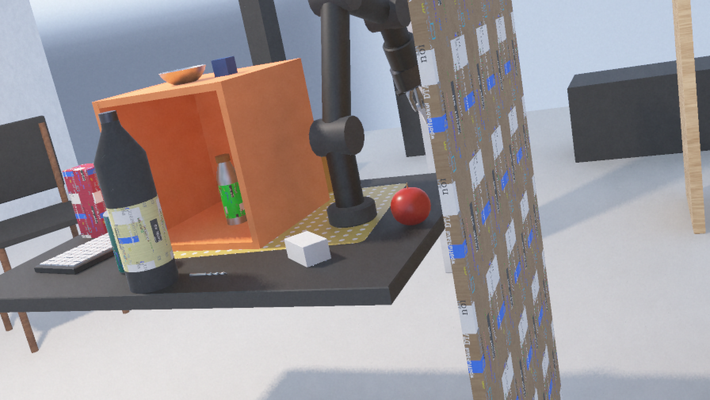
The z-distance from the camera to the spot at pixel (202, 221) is 158 centimetres.
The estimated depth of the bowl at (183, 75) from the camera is 139 centimetres.
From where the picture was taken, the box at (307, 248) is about 119 centimetres away.
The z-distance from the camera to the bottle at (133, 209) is 119 centimetres.
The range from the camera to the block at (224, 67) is 141 centimetres.
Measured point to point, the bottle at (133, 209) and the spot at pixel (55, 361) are 174 centimetres apart.
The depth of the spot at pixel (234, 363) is 235 centimetres.
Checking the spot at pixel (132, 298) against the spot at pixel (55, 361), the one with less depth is the spot at pixel (132, 298).
